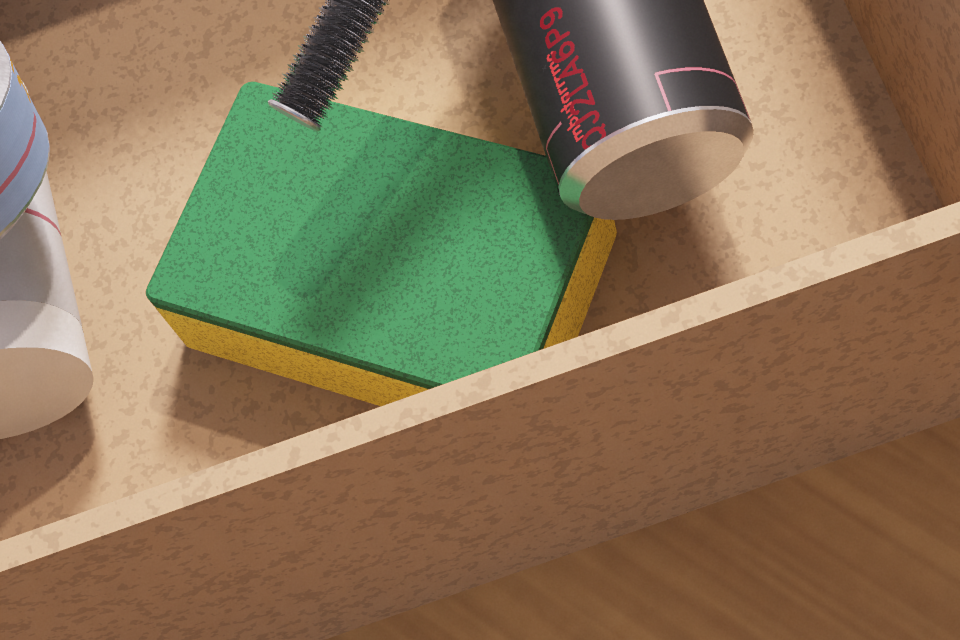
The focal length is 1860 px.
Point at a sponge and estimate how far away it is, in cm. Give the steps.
Position in the image: (373, 252)
Endpoints: (189, 197), (584, 318)
Apparent span = sqrt((584 - 189)**2 + (318 - 197)**2) = 413 px
Real span ~ 11.8 cm
Depth = focal length * real span / apparent span = 1860 * 11.8 / 413 = 53.1 cm
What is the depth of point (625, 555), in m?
0.51
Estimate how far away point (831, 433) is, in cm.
48.6
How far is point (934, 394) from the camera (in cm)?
48.3
